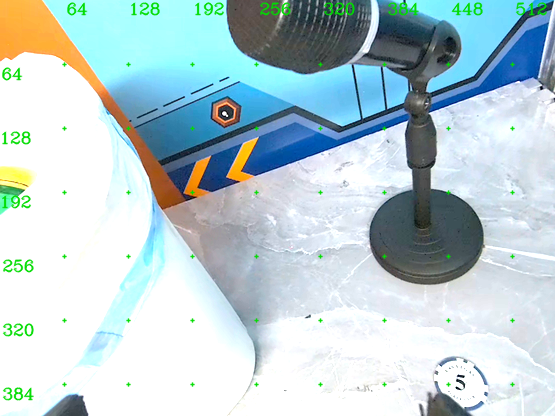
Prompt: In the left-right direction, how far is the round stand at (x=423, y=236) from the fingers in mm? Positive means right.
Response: +185

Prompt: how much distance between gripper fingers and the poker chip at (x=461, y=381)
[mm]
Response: 283

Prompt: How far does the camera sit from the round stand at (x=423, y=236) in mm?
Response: 369

